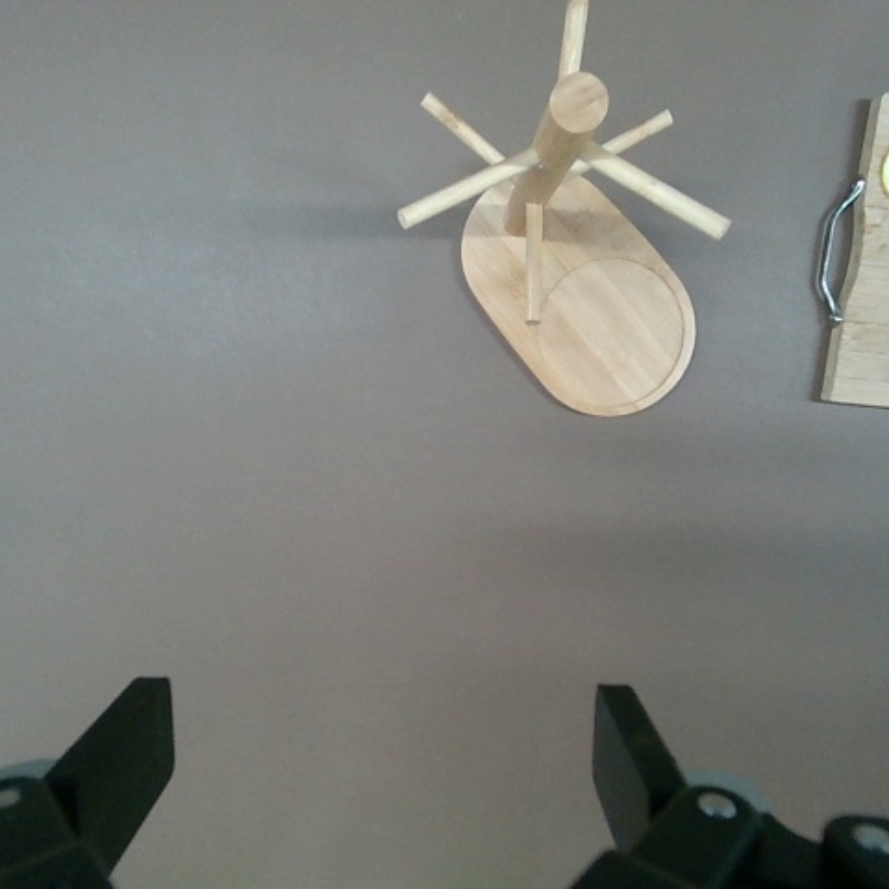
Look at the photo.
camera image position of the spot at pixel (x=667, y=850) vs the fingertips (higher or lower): Lower.
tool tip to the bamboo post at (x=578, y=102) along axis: 0.152 m.
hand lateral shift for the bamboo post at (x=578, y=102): 0.072 m right.
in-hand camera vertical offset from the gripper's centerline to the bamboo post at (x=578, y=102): 0.196 m up.
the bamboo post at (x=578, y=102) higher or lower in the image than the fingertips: Higher.
